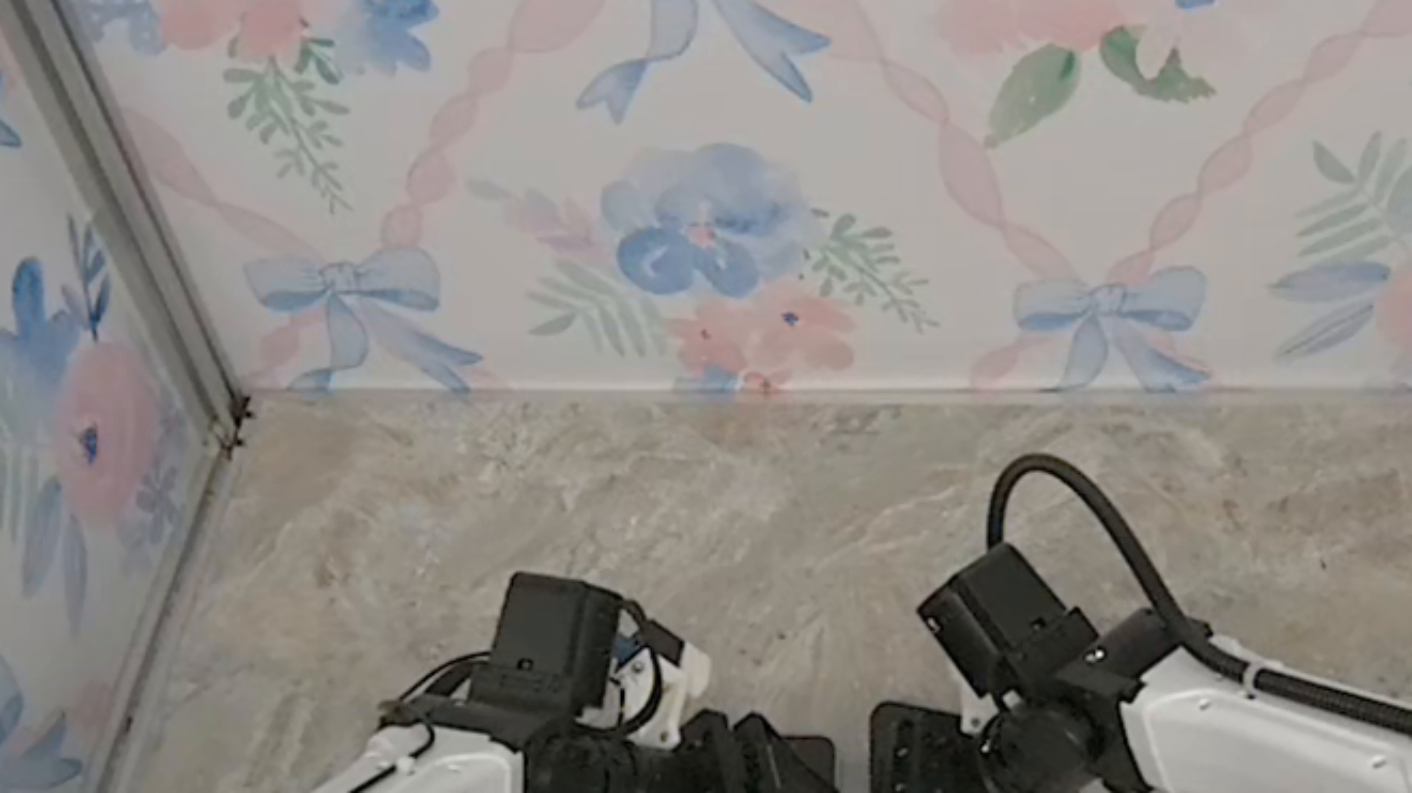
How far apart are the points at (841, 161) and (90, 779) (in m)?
0.66
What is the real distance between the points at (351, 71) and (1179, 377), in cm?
64.4
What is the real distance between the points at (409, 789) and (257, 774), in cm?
46.9
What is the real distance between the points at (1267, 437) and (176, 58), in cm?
80.7
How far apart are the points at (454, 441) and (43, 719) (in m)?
0.34
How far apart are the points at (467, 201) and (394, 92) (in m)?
0.09
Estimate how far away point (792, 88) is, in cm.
106.6
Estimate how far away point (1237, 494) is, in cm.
118.0
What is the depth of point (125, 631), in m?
1.15
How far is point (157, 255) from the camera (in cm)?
113.3
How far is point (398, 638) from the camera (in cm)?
109.6
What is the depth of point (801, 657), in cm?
108.9
